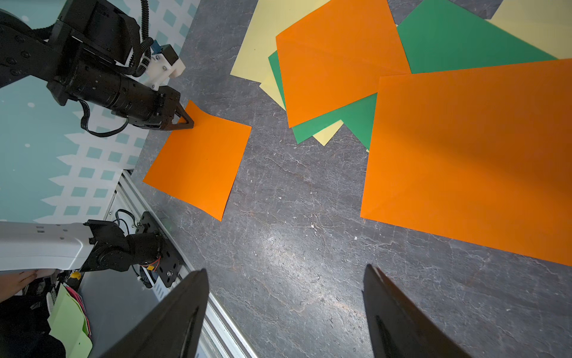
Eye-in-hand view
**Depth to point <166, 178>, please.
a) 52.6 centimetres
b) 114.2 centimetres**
a) 52.6 centimetres

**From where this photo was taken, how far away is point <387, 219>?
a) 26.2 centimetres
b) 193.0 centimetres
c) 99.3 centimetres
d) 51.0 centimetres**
a) 26.2 centimetres

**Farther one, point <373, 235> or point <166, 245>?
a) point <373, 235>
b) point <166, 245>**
b) point <166, 245>

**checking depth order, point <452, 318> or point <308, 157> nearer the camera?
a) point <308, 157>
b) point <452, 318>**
b) point <452, 318>

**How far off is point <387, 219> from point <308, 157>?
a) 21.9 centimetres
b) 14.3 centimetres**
b) 14.3 centimetres

